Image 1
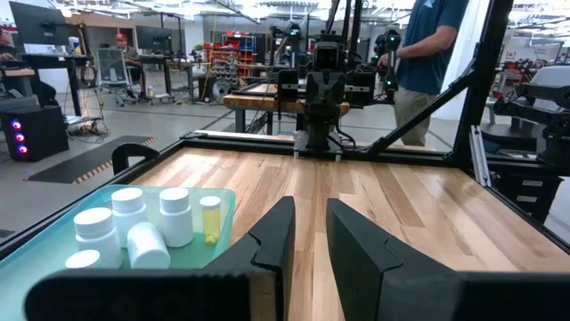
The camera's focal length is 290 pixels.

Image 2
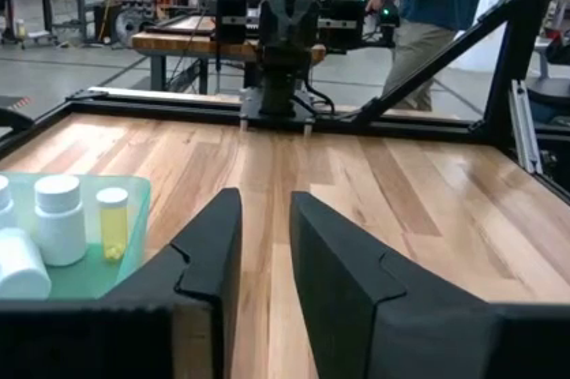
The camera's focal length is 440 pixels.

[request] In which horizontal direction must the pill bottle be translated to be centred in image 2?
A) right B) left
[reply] A
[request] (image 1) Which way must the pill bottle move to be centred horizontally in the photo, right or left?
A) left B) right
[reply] B
